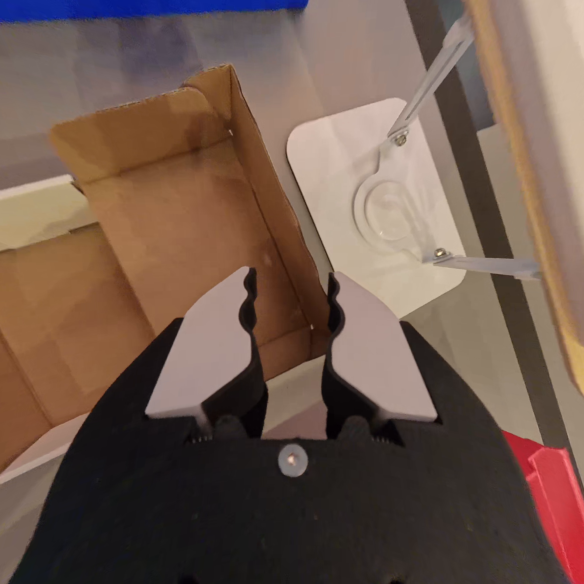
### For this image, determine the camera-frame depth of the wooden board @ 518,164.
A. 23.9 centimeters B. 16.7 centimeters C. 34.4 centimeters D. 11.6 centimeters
D

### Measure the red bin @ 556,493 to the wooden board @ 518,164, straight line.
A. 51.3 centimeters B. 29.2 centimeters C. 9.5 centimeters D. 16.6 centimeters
B

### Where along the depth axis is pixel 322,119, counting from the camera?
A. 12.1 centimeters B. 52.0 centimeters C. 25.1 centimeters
C

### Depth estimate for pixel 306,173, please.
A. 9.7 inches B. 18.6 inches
A

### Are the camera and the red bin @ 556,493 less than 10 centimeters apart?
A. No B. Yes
A

